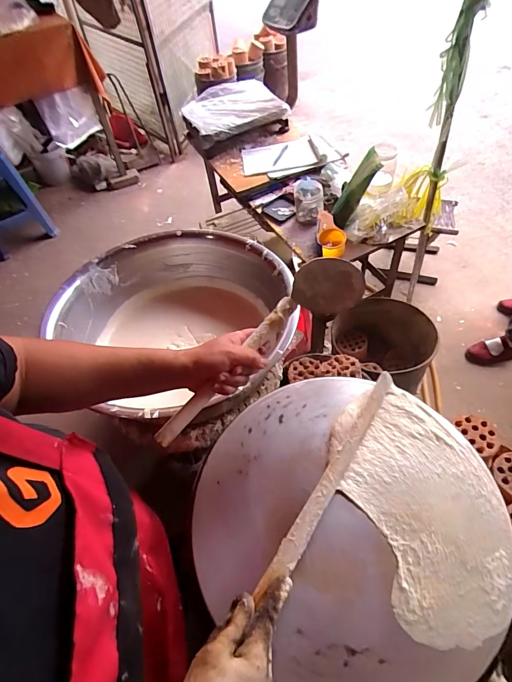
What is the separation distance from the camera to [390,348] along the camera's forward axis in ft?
3.894

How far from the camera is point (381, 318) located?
1.218 metres

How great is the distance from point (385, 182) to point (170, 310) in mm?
741

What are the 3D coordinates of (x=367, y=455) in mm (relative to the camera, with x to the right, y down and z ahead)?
(151, 154, 507)

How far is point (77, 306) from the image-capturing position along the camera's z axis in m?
0.928

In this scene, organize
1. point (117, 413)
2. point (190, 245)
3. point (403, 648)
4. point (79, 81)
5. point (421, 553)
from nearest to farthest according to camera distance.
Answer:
1. point (403, 648)
2. point (421, 553)
3. point (117, 413)
4. point (190, 245)
5. point (79, 81)

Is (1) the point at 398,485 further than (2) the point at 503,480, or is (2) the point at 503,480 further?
(2) the point at 503,480

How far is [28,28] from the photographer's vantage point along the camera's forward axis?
2075 millimetres

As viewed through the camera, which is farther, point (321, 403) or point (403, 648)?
point (321, 403)

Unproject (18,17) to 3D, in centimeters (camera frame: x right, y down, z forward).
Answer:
(-126.0, -172.2, 204.4)

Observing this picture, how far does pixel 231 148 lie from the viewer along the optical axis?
4.834 feet

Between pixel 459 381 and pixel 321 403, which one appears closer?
pixel 321 403

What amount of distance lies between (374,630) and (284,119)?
1.619 meters

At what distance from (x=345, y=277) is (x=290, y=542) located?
1.109 feet

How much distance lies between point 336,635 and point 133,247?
3.091 feet

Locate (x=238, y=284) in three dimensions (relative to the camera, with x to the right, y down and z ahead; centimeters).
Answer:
(-4.7, -15.8, 105.3)

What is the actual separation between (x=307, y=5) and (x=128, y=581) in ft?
5.690

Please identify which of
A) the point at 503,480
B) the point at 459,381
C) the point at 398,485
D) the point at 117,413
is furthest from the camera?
the point at 459,381

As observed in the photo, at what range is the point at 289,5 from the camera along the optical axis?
1374mm

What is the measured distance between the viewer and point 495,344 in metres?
1.543

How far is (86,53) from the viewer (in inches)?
84.31

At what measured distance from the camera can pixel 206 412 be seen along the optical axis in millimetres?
852

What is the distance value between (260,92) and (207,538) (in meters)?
1.694
